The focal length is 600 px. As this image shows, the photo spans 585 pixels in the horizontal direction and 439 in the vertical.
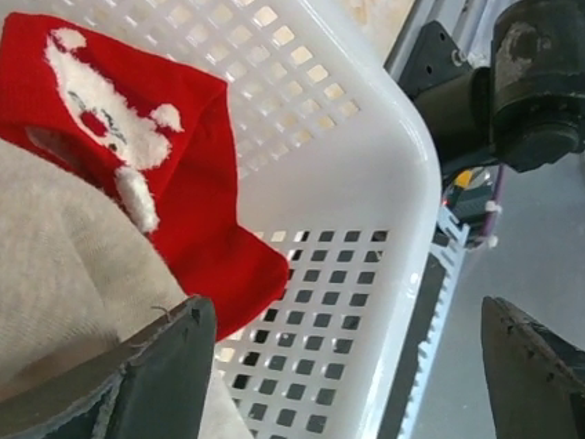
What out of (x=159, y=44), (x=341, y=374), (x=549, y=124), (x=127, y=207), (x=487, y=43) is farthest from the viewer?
(x=487, y=43)

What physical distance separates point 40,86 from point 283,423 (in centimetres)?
14.4

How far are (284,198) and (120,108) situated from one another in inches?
3.54

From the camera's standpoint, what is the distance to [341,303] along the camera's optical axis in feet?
0.81

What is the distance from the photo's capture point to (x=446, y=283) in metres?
0.42

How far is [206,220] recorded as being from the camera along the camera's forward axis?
0.27 meters

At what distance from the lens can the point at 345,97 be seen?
25.4 centimetres

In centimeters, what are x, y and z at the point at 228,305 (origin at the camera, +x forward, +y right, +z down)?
(25.5, -2.6, 3.7)

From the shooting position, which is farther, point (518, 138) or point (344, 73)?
point (518, 138)

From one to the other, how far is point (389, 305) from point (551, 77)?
0.529ft

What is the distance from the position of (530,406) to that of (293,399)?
13.9 centimetres

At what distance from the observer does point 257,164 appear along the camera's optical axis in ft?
0.95

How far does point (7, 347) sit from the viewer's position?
11.2 centimetres

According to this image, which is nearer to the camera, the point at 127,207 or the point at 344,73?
the point at 127,207

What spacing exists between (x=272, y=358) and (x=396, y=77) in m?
0.26

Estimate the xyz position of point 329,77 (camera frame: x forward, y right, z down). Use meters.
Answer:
(0.247, 0.016, -0.058)

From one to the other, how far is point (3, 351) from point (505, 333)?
0.10 meters

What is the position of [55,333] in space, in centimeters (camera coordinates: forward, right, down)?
(11.8, -4.5, 2.2)

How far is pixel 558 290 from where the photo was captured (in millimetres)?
535

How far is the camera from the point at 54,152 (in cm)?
19.8

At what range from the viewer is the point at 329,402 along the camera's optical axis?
0.725 ft

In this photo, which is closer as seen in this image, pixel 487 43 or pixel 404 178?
pixel 404 178

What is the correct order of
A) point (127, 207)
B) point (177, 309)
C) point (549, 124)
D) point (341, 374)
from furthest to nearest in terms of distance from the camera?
point (549, 124) > point (341, 374) > point (127, 207) > point (177, 309)
